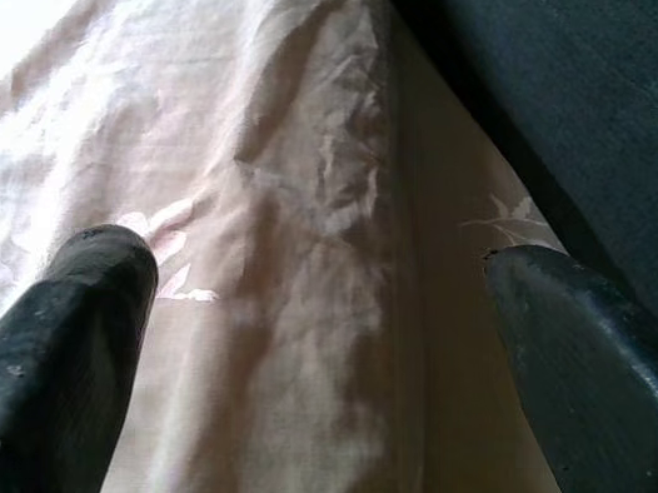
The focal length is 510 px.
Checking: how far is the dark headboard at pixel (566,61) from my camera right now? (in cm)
32.9 cm.
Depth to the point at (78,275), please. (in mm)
74 mm.
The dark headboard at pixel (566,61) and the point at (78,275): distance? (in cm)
34.2 cm.
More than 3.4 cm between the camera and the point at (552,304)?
Yes.
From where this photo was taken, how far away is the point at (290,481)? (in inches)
6.5 in.
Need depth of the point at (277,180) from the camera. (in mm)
223 mm.
